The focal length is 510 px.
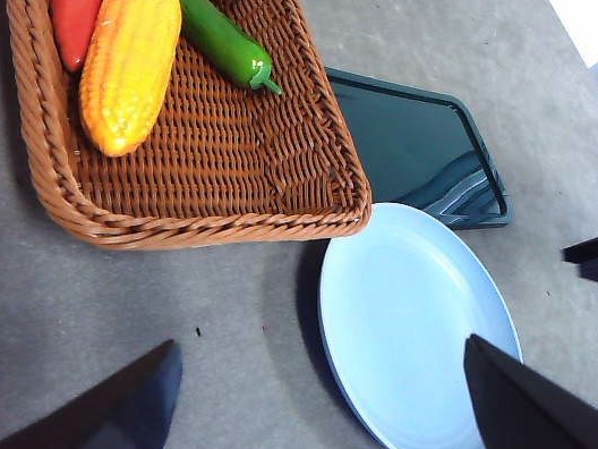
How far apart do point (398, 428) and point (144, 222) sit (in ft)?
0.72

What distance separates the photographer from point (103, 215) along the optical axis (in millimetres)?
230

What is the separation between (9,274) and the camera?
26.3 cm

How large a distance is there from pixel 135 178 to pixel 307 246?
13.0 cm

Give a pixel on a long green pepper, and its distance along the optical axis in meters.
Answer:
(214, 31), 0.371 meters

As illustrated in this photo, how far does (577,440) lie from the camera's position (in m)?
0.07

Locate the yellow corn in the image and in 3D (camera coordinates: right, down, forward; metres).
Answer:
[129, 59], at (-0.093, -0.091, 0.290)

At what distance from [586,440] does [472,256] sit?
0.39 metres

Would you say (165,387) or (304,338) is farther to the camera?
(304,338)

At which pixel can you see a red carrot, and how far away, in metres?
(77, 0), 0.311 metres

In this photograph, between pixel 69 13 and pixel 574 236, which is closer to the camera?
pixel 69 13

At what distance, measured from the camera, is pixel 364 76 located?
51.5 cm

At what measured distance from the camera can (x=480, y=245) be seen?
1.664ft

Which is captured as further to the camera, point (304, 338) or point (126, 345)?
point (304, 338)

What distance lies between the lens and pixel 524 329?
48.4cm

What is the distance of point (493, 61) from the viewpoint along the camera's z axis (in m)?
0.74

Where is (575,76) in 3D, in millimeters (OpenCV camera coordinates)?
(507, -271, 925)

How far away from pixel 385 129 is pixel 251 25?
16.4cm

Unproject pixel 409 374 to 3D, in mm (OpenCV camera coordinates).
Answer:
(81, 110, 373)

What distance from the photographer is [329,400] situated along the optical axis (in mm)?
329
